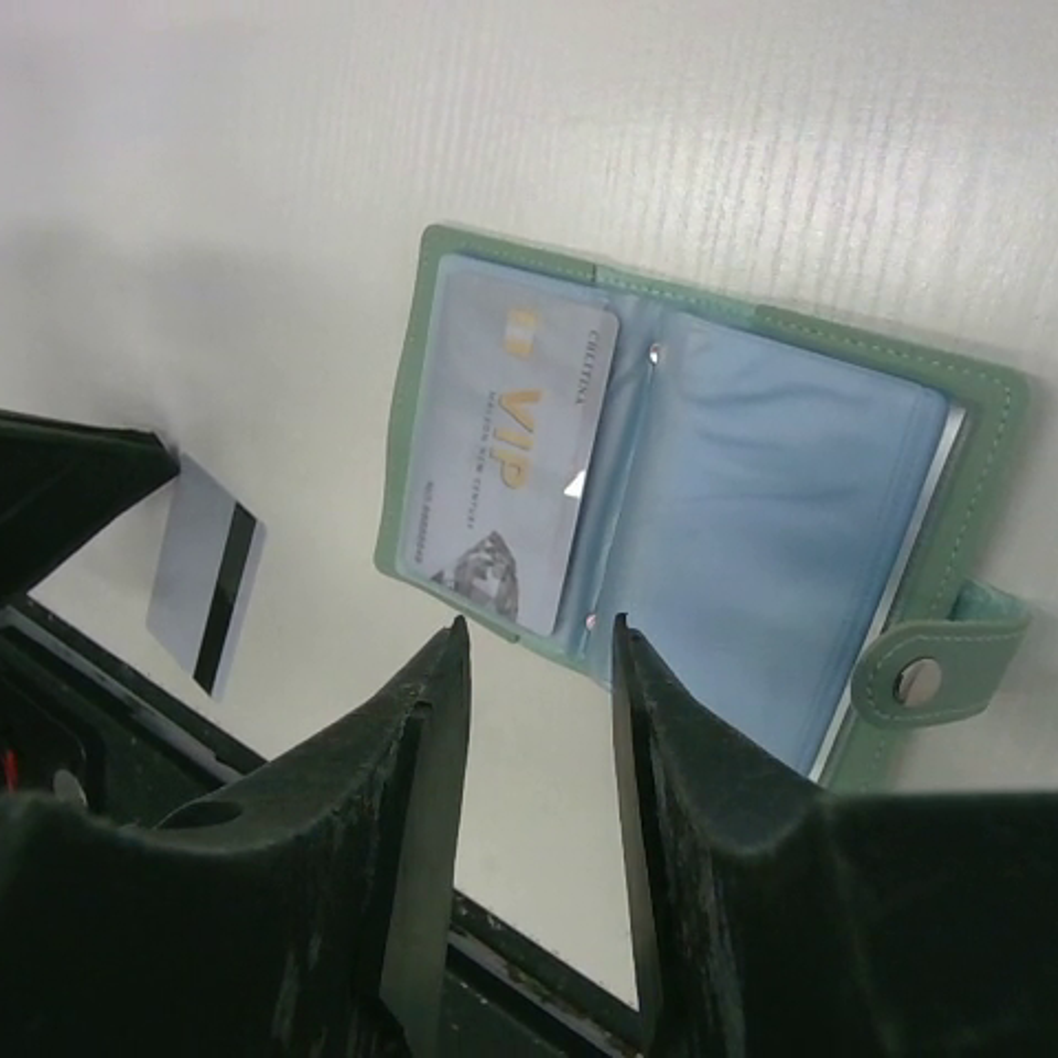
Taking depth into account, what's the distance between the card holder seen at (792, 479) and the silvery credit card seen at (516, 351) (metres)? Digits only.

0.079

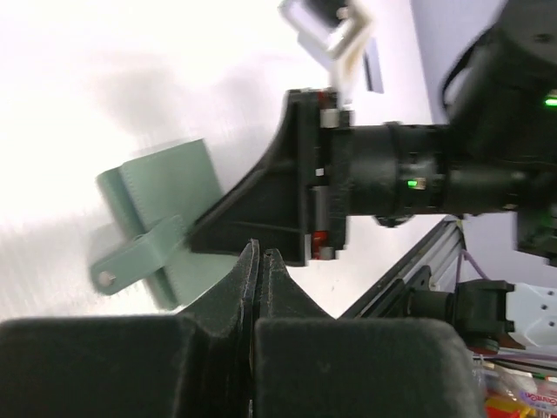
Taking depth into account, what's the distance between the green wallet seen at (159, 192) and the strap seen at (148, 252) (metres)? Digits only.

0.050

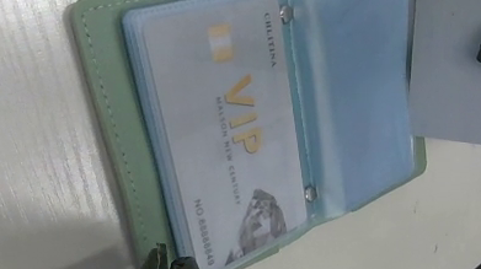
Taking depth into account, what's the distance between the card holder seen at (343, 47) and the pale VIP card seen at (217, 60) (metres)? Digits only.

0.060

